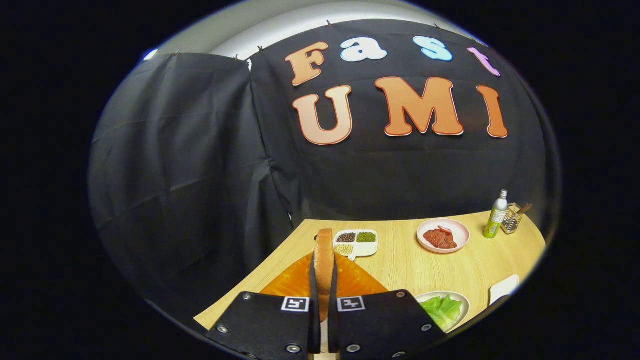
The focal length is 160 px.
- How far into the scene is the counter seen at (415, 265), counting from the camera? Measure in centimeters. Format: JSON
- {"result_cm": 37.9}
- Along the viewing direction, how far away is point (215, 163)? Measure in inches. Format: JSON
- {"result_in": 26.5}
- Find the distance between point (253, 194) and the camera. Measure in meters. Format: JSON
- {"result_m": 0.856}
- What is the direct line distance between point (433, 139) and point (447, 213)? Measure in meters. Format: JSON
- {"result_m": 0.417}
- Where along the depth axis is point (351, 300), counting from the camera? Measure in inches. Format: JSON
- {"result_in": 2.6}
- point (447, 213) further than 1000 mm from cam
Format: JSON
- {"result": false}
